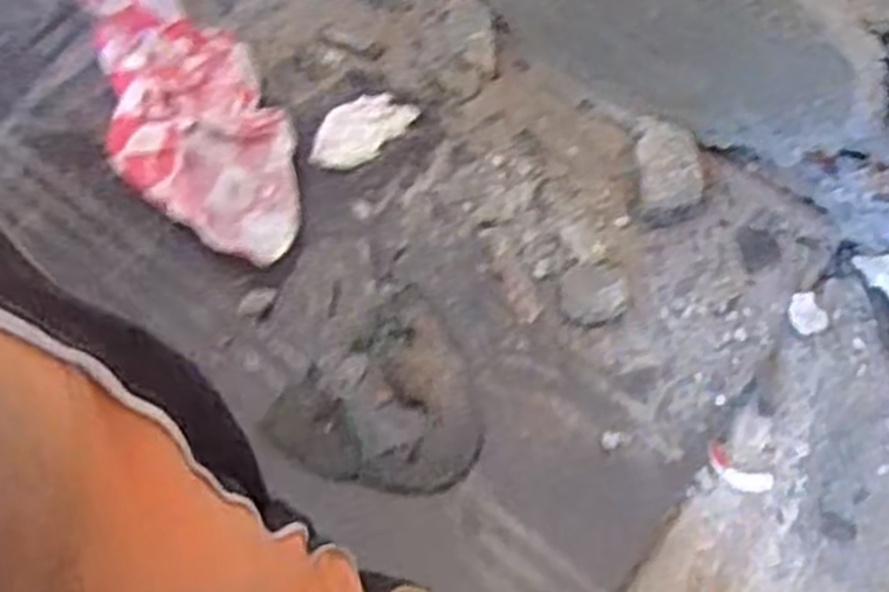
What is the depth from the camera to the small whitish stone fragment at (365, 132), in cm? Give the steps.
Opposite edges: (315, 165), (395, 98)
True size across the view: about 6.0 cm
Size in pixels = sqrt((395 - 315)^2 + (165 - 98)^2) = 104 px
Focal length: about 1000 px
Distance from the camera = focal length * true size / size in pixels = 1000 * 6.0 / 104 = 57.7 cm
